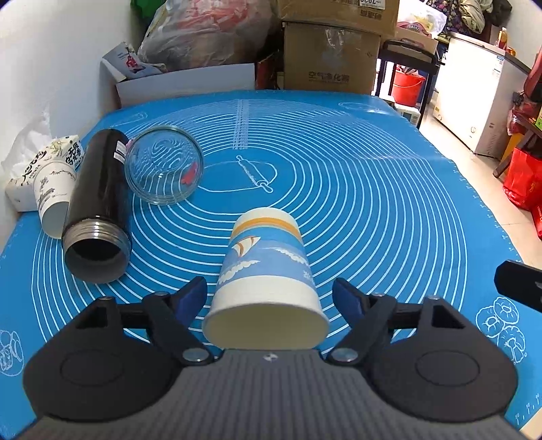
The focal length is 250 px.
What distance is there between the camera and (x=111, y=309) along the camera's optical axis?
0.250ft

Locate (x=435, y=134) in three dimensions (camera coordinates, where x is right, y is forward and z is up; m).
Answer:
(1.202, 1.499, 0.634)

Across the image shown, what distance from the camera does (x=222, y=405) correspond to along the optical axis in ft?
0.138

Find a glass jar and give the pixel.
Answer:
(164, 169)

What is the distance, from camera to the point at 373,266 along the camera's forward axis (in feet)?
0.651

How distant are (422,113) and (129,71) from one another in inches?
32.28

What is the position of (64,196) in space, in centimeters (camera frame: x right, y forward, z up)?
(-21.4, 19.6, 2.5)

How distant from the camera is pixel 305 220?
237 mm

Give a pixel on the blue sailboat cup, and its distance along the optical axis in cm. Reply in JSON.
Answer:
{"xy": [268, 264], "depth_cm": 11.6}

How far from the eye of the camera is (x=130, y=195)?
26.1 centimetres

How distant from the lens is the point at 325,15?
38.0 centimetres

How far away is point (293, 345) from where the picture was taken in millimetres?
112

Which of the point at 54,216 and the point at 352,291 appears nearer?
the point at 352,291

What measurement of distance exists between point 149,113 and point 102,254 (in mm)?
393

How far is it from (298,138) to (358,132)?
0.106 m

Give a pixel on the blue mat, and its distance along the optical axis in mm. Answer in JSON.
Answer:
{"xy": [373, 203], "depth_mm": 254}

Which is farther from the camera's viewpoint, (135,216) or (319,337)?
(135,216)

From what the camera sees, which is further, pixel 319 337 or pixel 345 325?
pixel 345 325

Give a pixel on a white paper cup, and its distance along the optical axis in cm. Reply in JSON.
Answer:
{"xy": [54, 199], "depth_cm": 18.6}

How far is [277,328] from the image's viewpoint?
105 millimetres

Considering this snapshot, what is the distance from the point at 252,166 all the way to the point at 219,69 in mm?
340

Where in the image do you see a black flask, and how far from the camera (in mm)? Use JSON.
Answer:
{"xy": [97, 206], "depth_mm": 164}
